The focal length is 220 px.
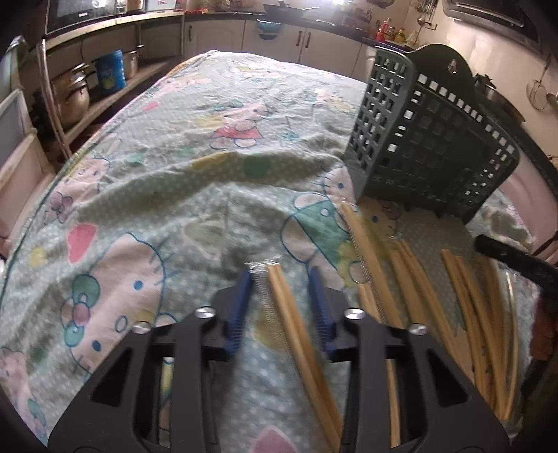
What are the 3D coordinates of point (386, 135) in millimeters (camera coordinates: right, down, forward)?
(74, -59, 125)

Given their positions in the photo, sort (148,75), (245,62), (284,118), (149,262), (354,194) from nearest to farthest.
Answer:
(149,262) → (354,194) → (284,118) → (245,62) → (148,75)

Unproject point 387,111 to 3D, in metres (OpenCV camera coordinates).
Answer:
(0.077, -0.078, 0.123)

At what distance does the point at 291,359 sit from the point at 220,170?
0.14m

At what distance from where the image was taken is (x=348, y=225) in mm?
153

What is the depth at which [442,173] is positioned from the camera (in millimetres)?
145

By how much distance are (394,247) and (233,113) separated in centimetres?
22.0

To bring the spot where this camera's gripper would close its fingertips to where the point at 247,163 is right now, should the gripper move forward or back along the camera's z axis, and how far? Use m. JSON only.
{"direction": "forward", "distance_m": 0.033}

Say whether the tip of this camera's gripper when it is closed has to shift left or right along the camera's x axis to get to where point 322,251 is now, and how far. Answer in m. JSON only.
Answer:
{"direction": "right", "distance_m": 0.029}

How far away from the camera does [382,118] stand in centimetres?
13.1

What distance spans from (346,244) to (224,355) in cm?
10.9

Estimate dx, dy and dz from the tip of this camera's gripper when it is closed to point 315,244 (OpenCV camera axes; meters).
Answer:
(0.025, -0.020, 0.009)

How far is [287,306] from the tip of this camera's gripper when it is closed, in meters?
0.02

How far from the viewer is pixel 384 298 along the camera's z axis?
0.12 metres

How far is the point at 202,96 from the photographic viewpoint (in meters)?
0.26

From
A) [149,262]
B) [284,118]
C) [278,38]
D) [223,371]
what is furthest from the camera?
[278,38]

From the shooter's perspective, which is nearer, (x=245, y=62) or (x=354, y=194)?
(x=354, y=194)

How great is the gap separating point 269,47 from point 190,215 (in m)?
1.54

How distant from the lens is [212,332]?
0.07 metres

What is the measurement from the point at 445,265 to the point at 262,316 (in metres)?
0.16

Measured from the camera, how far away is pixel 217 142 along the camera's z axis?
0.19m

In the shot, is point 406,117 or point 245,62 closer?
point 406,117

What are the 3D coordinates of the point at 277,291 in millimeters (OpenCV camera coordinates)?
(-1, 38, 114)

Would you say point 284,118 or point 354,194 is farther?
point 284,118

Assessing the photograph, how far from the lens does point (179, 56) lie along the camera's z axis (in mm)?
1031

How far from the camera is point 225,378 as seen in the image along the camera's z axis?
83 millimetres

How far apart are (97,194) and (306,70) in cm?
50.3
